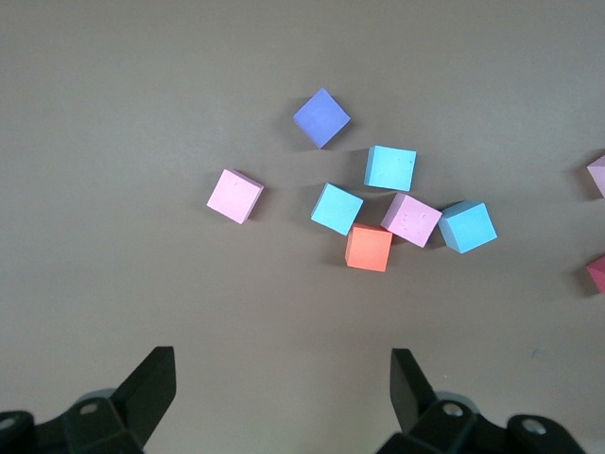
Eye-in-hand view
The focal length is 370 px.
Taking depth into account, the point at <499, 57> and the point at <239, 146> are 434mm apart.
Seen from the camera, the point at <415, 146> lies at a depth of 595mm.
Relative to the camera, the point at <499, 57> sits at a depth of 570mm.
The photo places the point at <239, 146> at a depth of 597mm.
The point at <346, 214> and the point at <143, 305> differ in depth, and the closer of them is the point at <346, 214>.
